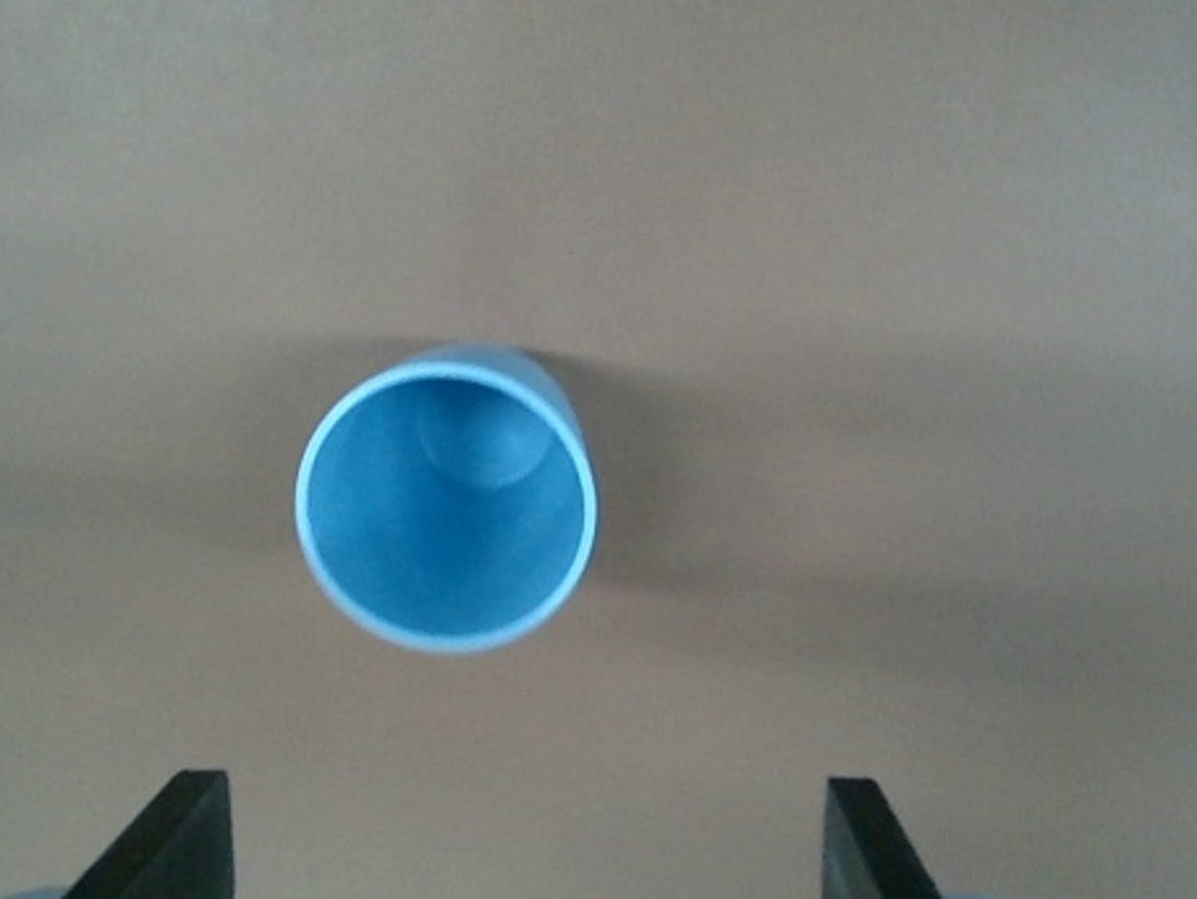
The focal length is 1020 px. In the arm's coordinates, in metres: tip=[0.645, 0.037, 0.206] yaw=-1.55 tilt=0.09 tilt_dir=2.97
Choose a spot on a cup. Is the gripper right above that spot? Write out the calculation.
Cup: pixel (443, 483)
Going straight down, the gripper lands at: (567, 567)
Error right in the picture ≈ -0.047 m
Error up in the picture ≈ 0.001 m
Picture right, in the arm's axes = (cos(yaw), sin(yaw)) = (cos(-1.55), sin(-1.55)) = (0.021, -1.000)
Picture up, in the arm's axes = (-sin(yaw), cos(yaw)) = (1.000, 0.021)
Move = error right * picture right + error up * picture up = -0.047 * (0.021, -1.000) + 0.001 * (1.000, 0.021) = (0.000, 0.047) m
Target = tip + move = (0.645, 0.037) + (0.000, 0.047) = (0.645, 0.084) m
Length of the move = sqrt(0.000^2 + 0.047^2) = 0.047 m
Lined up (within 0.02 m)? 0.047 >= 0.02, so no
